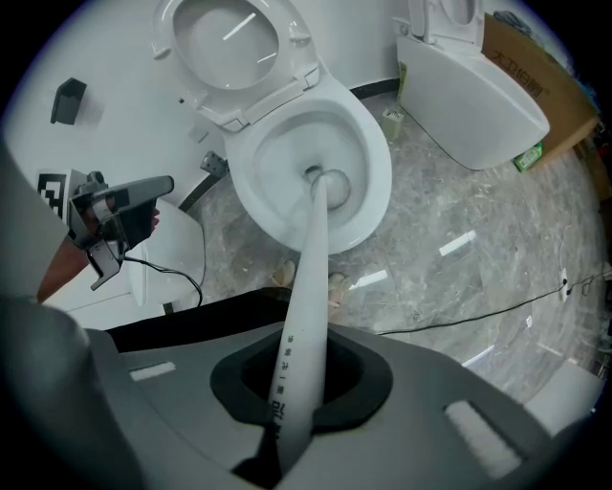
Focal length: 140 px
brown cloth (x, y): Brown cloth not found
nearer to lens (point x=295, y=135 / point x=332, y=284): Point x=295, y=135
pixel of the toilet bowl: x=380, y=164
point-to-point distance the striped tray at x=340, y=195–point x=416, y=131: No striped tray in view
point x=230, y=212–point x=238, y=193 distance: 655 mm
